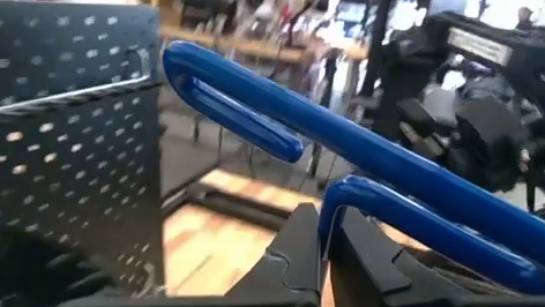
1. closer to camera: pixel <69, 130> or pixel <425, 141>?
Pixel <69, 130>, I think.
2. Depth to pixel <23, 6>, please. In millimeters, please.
The depth is 256 millimetres.
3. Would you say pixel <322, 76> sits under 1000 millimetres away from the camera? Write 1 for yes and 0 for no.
0
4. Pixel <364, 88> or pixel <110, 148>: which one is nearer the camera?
The closer one is pixel <110, 148>.
